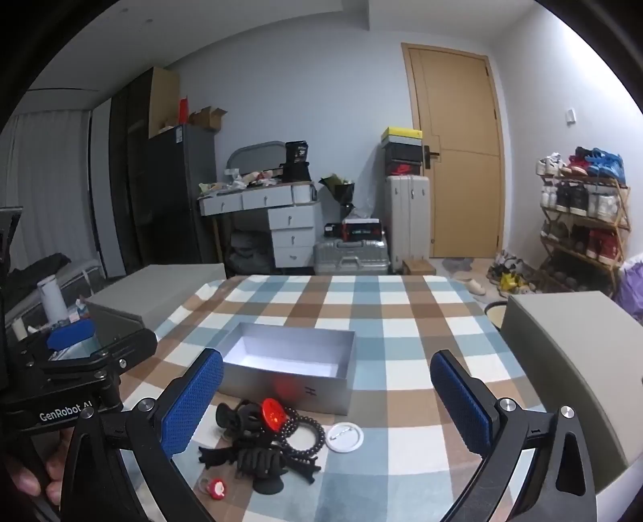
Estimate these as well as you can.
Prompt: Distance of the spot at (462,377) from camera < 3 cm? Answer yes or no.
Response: no

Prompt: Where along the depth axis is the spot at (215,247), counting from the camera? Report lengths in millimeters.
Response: about 2109 mm

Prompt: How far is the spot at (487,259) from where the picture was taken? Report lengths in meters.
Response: about 2.064 m

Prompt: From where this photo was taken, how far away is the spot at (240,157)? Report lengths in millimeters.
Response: about 2001 mm

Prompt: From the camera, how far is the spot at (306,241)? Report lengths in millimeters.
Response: about 1815 mm

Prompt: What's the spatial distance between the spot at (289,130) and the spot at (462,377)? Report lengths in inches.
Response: about 91.7 in

